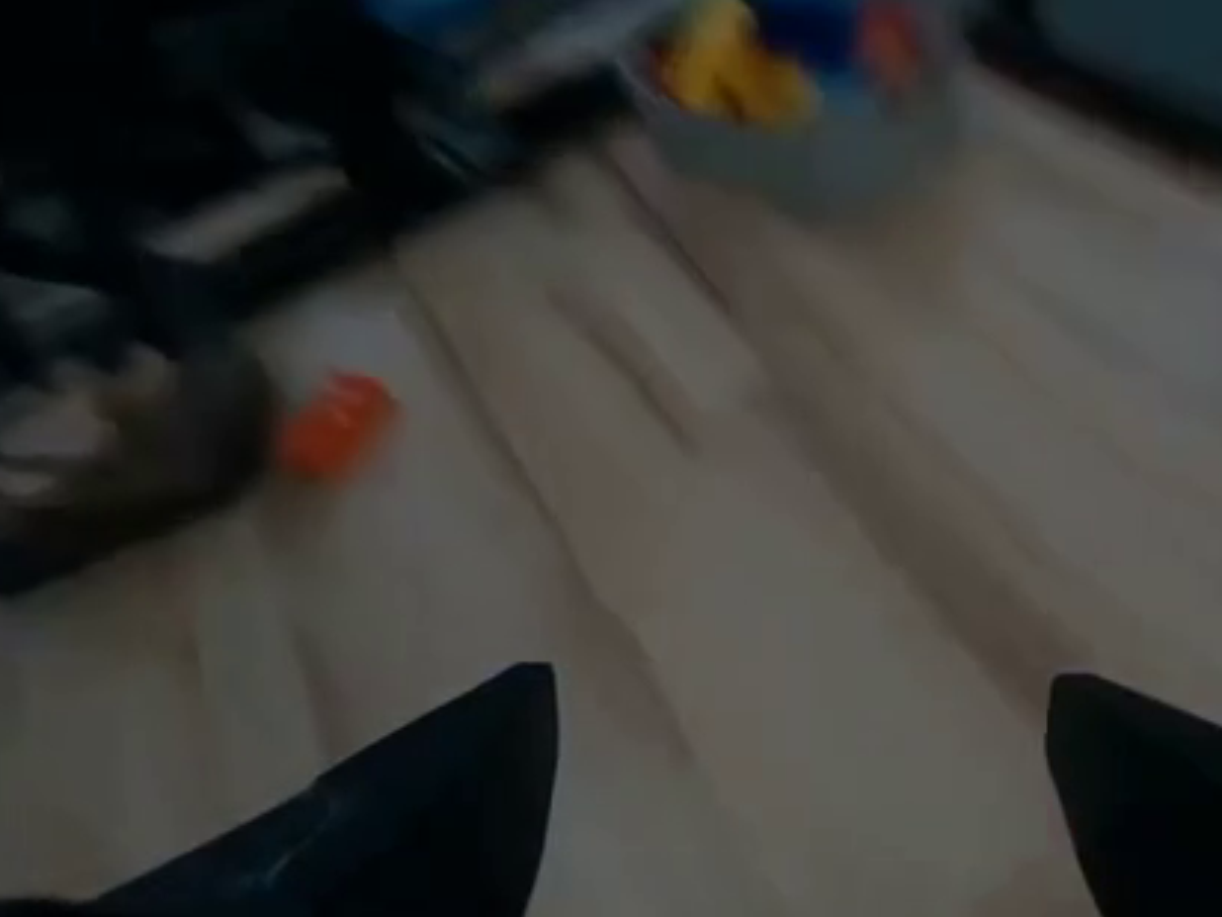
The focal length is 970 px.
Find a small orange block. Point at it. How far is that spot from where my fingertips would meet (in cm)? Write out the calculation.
Where the fingertips would meet: at (815, 699), depth ≈ 10.9 cm
Small orange block: at (330, 422), depth ≈ 53.2 cm
Forward = object depth − fingertip depth = 53.2 − 10.9 = 42.3 cm
Right of the fingertips ≈ -22.8 cm
Down from the fingertips ≈ -8.1 cm
Straight-line distance = √(forward² + right² + down²) = √(42.3² + (-22.8)² + (-8.1)²) = 48.7 cm
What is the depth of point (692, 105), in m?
0.560
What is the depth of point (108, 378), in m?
0.537
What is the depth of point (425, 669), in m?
0.435
